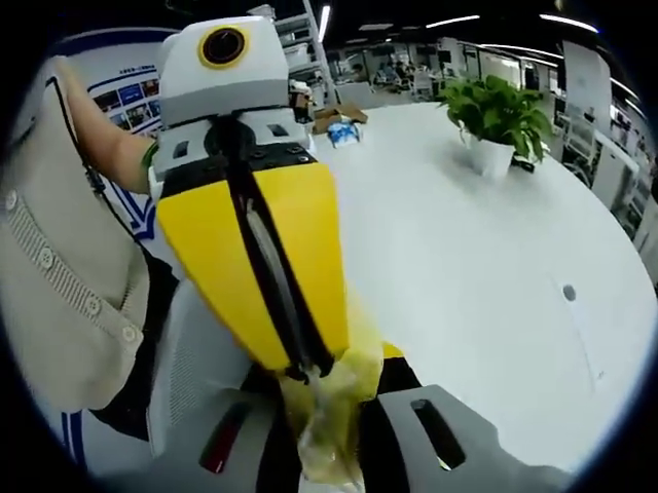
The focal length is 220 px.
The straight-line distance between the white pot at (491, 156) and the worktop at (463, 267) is 38.1 centimeters.
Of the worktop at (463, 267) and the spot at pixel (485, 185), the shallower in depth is the worktop at (463, 267).
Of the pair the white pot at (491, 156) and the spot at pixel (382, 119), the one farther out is the spot at pixel (382, 119).
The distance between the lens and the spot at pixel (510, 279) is 30.4 centimeters.
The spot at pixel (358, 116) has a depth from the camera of 113.4 centimeters.
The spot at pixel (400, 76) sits 422.7 centimeters from the camera.
